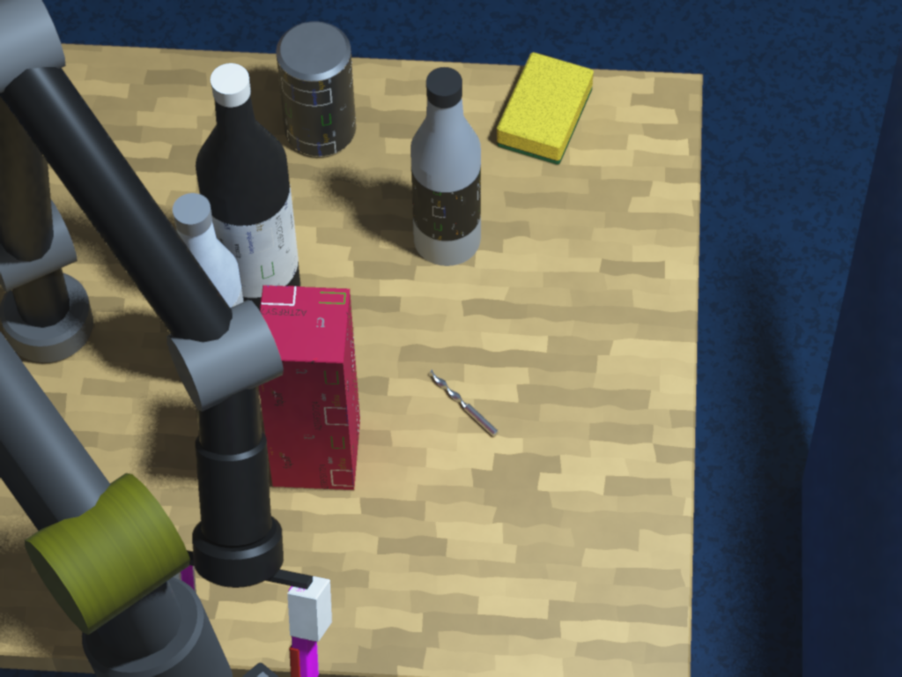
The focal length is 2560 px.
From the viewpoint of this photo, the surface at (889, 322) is 2.33m away.
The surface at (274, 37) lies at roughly 3.43m from the camera.
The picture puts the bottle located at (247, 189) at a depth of 2.09m.
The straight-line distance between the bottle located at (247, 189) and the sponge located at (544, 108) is 0.36m.
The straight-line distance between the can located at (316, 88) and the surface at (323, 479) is 0.35m.
